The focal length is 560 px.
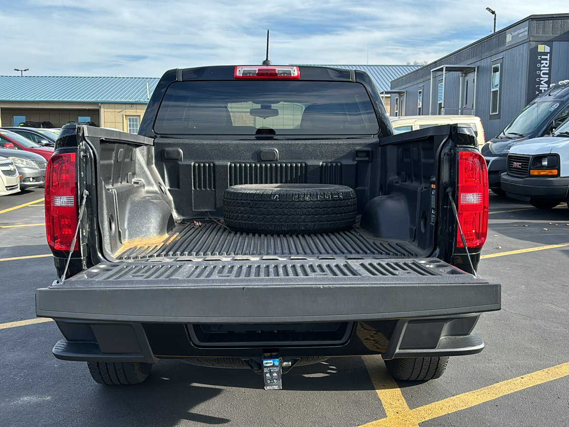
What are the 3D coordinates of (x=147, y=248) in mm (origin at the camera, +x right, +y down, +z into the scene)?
(-790, 201, 3218)

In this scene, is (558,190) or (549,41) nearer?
(558,190)

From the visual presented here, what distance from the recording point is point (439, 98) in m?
24.3

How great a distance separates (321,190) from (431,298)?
1429 millimetres

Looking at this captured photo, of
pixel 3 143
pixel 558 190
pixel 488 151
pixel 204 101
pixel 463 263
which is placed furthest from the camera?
pixel 3 143

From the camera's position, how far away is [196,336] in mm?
2433

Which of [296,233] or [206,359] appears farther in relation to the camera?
[296,233]

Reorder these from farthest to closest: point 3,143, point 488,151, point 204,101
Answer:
point 3,143
point 488,151
point 204,101

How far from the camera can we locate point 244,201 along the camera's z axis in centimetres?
359

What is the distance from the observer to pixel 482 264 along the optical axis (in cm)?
630

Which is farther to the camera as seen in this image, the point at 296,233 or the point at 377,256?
the point at 296,233

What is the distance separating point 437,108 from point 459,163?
22965 millimetres

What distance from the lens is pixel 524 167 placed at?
9792 mm

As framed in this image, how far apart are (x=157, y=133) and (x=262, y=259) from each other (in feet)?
5.46

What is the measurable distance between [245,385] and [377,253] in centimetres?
112

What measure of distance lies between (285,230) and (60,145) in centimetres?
147

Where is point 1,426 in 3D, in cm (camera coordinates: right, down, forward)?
(-144, 108, 286)

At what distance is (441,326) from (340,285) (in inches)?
21.2

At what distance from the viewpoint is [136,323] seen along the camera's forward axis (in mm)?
2243

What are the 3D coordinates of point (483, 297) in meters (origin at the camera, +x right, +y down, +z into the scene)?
(0.82, 0.35, 2.28)

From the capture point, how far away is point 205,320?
2.20 metres

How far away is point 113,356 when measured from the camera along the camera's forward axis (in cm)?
246

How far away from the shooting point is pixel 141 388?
329cm
